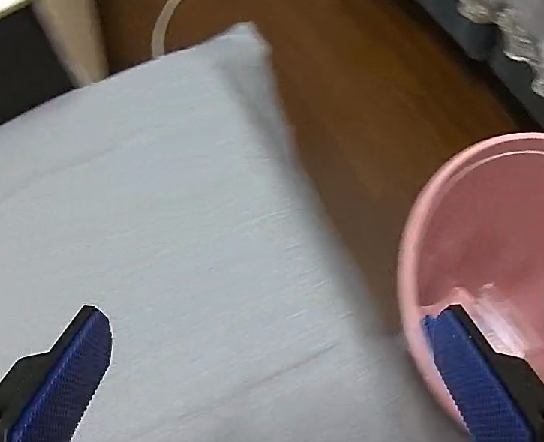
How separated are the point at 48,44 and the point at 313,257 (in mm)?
245

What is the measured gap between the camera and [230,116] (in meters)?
0.32

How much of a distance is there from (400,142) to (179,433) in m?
0.55

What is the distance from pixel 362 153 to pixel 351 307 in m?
0.45

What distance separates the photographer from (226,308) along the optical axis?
0.832ft

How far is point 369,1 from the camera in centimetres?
81.8

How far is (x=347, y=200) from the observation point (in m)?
0.63

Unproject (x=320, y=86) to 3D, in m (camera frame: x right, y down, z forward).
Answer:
(0.078, -0.218, 0.728)

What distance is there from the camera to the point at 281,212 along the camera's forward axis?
0.912 ft

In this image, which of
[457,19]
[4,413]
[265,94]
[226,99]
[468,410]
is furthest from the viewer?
[457,19]

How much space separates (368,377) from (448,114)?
0.56m

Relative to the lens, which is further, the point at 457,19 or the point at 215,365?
the point at 457,19

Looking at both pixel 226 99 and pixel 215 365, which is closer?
pixel 215 365

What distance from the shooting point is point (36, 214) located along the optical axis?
0.29 meters

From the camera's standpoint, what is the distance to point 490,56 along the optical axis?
2.054 ft

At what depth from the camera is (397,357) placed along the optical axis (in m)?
0.25

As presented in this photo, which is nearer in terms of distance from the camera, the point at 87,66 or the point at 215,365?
the point at 215,365

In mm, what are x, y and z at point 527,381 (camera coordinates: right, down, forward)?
(51, 33, 79)

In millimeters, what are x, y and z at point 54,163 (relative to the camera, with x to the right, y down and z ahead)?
(-158, -40, 307)

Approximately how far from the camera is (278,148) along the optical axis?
1.040 feet

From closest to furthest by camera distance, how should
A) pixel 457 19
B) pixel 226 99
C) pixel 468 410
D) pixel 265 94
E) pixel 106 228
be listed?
1. pixel 468 410
2. pixel 106 228
3. pixel 226 99
4. pixel 265 94
5. pixel 457 19

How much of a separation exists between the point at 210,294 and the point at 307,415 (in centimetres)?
8.6

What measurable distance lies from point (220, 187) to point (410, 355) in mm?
159
